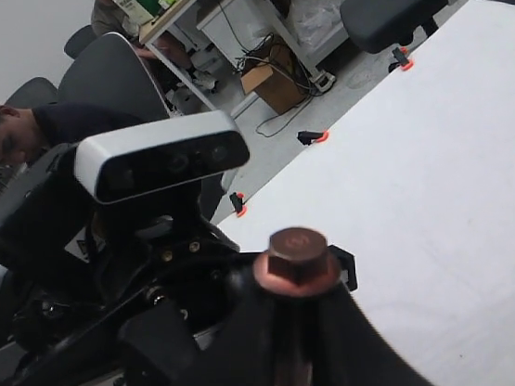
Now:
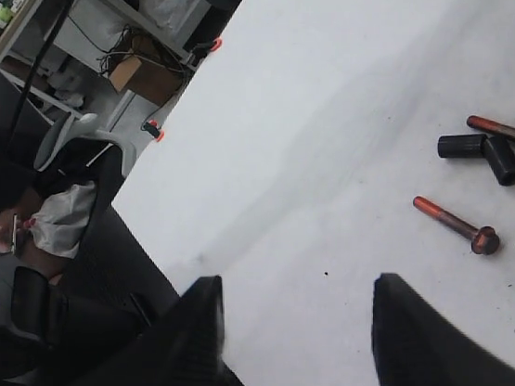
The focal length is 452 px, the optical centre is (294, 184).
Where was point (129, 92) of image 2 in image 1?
[254, 94]
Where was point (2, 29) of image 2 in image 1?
[164, 9]
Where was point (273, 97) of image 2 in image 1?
[349, 240]
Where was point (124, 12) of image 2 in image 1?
[271, 21]
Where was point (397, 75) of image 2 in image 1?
[484, 305]
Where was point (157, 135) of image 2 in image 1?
[239, 210]
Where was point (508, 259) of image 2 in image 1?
out of view
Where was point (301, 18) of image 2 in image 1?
[408, 156]
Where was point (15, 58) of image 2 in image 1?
[171, 34]
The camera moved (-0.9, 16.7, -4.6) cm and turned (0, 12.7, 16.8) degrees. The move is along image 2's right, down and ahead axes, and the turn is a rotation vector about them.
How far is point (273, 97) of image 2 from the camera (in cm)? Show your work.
Match in image 1: (349, 240)
Lens distortion: small
With the camera's turn undone = (349, 240) rotated by (0, -12.7, -16.8) degrees = (264, 236)
Disparity in y = 236 − 97 = 139 px
Pixels from centre = 236 − 184 = 52 px
Depth = (focal length × move down − pixels from centre × move ahead) / disparity = (452 × 16.7 − 52 × (-4.6)) / 139 = (7548.4 − (-239.2)) / 139 = 7787.6 / 139 = 56.0 cm
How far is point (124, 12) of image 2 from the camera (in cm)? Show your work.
Match in image 1: (271, 21)
Lens distortion: small
With the camera's turn undone = (271, 21) rotated by (0, -12.7, -16.8) degrees = (120, 42)
Disparity in y = 42 − 12 = 30 px
Pixels from centre = 42 − 184 = -142 px
Depth = (focal length × move down − pixels from centre × move ahead) / disparity = (452 × 16.7 − (-142) × (-4.6)) / 30 = (7548.4 − 653.2) / 30 = 6895.2 / 30 = 229.8 cm
